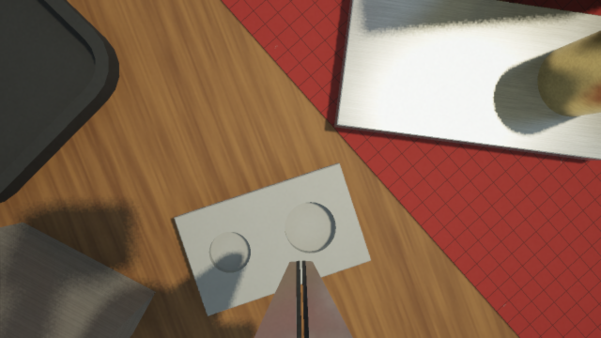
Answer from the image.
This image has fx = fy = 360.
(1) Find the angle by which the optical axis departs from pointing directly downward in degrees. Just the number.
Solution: 2
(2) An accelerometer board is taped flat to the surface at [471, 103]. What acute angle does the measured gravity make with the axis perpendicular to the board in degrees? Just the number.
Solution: 0
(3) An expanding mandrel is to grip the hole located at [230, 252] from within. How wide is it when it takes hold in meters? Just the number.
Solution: 0.020
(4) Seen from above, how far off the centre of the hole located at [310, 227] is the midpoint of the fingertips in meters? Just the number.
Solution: 0.007
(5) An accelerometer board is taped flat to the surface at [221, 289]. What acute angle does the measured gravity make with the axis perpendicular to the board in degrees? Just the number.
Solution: 0
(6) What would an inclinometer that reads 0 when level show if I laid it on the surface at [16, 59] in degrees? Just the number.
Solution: 0
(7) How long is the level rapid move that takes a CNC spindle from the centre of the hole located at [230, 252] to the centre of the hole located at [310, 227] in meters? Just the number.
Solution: 0.041
